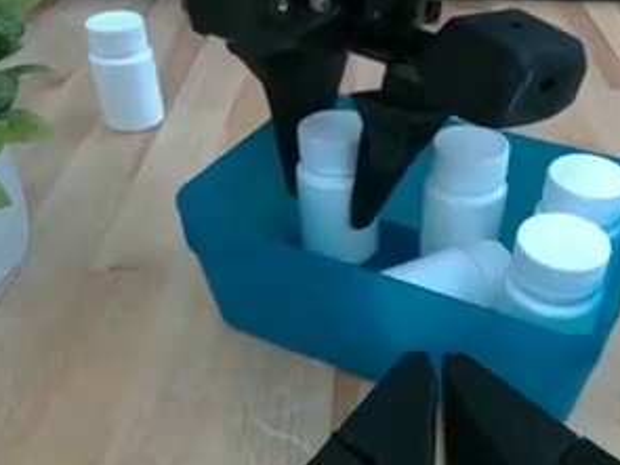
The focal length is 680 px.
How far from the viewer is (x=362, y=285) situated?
0.853 feet

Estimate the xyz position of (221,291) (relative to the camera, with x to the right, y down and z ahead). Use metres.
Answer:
(-0.038, 0.027, 0.312)

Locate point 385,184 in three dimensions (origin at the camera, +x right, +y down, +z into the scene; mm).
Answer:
(35, -22, 311)

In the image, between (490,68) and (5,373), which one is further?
(5,373)

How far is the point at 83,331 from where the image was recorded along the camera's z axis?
331 millimetres

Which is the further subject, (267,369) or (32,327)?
(32,327)

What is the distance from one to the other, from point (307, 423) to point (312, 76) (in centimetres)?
15.9

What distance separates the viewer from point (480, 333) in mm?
242

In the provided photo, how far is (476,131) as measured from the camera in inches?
12.68

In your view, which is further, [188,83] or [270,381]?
[188,83]

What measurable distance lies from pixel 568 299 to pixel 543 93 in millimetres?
75

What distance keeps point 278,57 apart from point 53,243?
16.6 centimetres

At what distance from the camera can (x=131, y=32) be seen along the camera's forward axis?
17.70 inches

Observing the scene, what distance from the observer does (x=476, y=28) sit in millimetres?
239

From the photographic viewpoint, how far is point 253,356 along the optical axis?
311 millimetres

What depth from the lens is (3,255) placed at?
0.36 metres

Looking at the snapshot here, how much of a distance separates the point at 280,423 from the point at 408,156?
0.420 ft

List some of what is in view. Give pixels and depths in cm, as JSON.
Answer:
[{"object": "basket", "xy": [331, 297], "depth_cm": 27.5}]
